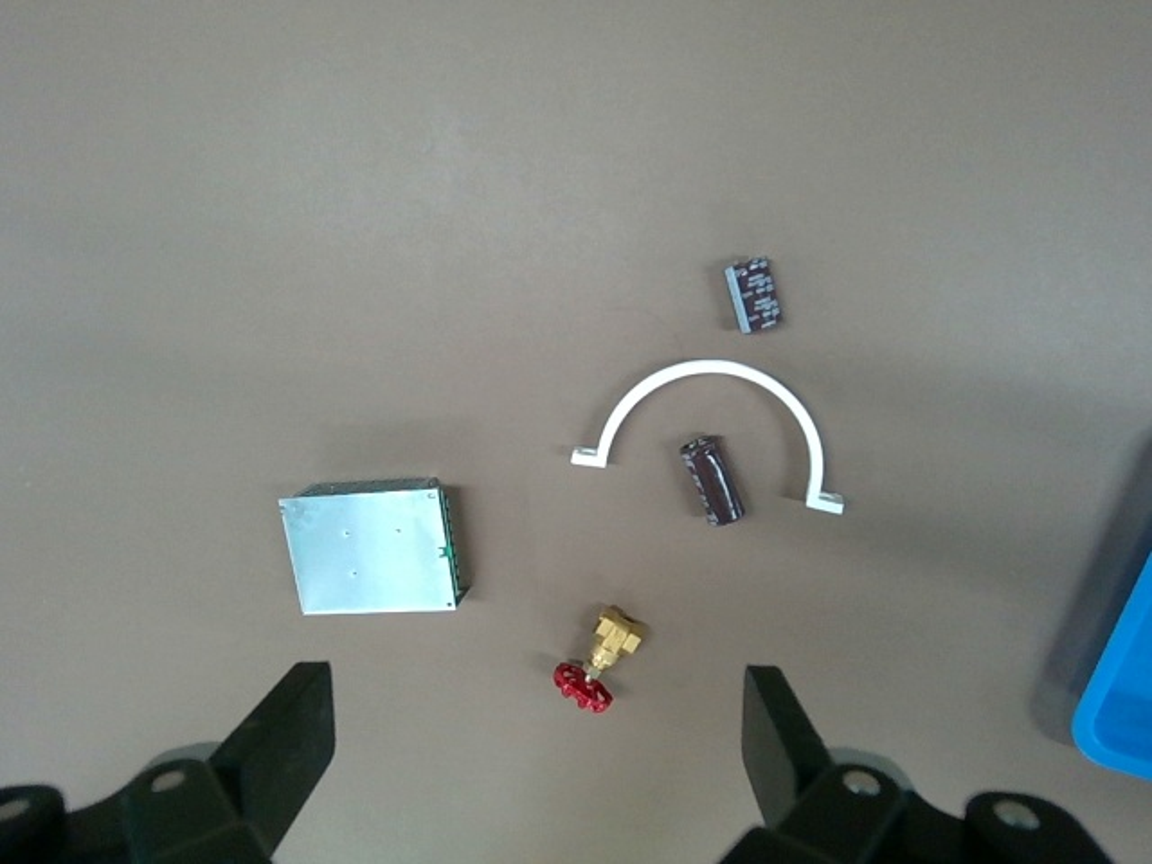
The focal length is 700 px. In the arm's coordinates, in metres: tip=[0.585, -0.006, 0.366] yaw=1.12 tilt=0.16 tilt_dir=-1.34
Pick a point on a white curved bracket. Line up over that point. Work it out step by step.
White curved bracket: at (594, 458)
Where the gripper would land: (629, 429)
Offset right in the image ~ -0.024 m
Offset up in the image ~ -0.017 m
Image right, in the arm's axes = (cos(yaw), sin(yaw)) = (cos(1.12), sin(1.12)) = (0.436, 0.900)
Image up, in the arm's axes = (-sin(yaw), cos(yaw)) = (-0.900, 0.436)
Move = offset right * image right + offset up * image up = -0.024 * (0.436, 0.900) + (-0.017) * (-0.900, 0.436) = (0.005, -0.029) m
Goal = tip + move = (0.585, -0.006) + (0.005, -0.029) = (0.590, -0.035) m
Length of the move = sqrt(0.005**2 + (-0.029)**2) = 0.029 m
Lined up before the move (within 0.02 m)? 0.029 >= 0.02, so no
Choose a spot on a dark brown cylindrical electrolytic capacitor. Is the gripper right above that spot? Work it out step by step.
Dark brown cylindrical electrolytic capacitor: at (702, 454)
Where the gripper would land: (629, 429)
Offset right in the image ~ 0.054 m
Offset up in the image ~ -0.014 m
Image right, in the arm's axes = (cos(yaw), sin(yaw)) = (cos(1.12), sin(1.12)) = (0.436, 0.900)
Image up, in the arm's axes = (-sin(yaw), cos(yaw)) = (-0.900, 0.436)
Move = offset right * image right + offset up * image up = 0.054 * (0.436, 0.900) + (-0.014) * (-0.900, 0.436) = (0.036, 0.042) m
Goal = tip + move = (0.585, -0.006) + (0.036, 0.042) = (0.621, 0.036) m
Length of the move = sqrt(0.036**2 + 0.042**2) = 0.055 m
Lined up (within 0.02 m)? 0.055 >= 0.02, so no
